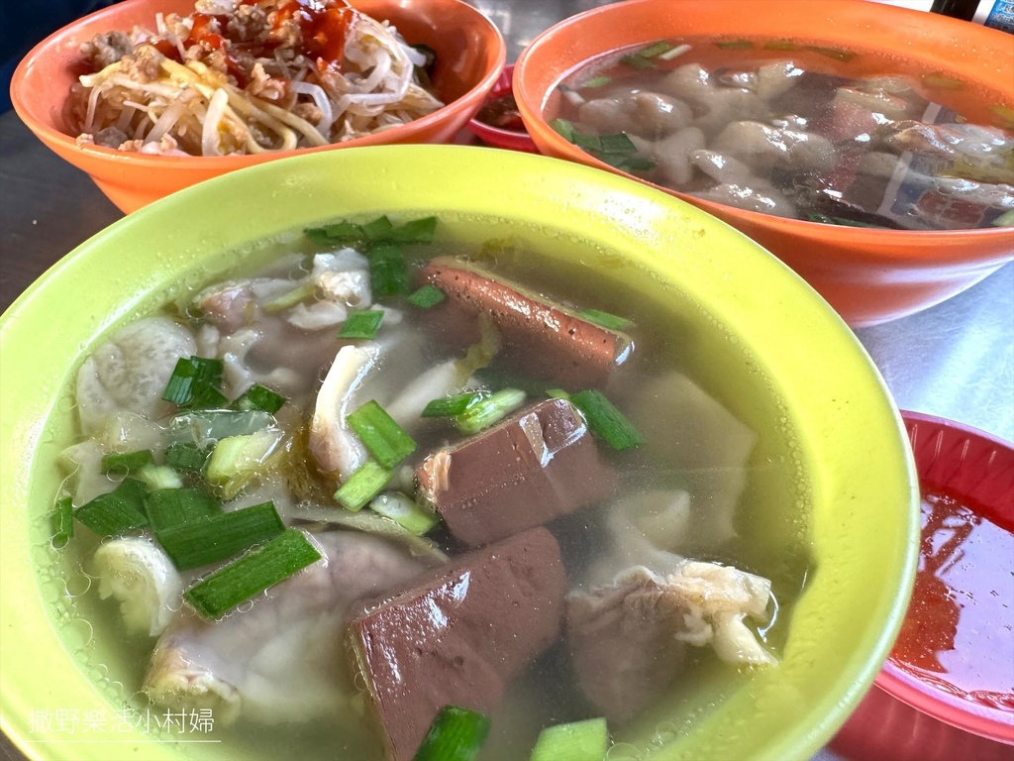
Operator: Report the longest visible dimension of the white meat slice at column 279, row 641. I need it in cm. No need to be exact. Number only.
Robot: 5
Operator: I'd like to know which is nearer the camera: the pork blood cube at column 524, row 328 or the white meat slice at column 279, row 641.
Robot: white meat slice
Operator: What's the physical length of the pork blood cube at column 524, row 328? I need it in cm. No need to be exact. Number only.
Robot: 5
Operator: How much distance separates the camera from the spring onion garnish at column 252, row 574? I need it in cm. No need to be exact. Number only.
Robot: 15
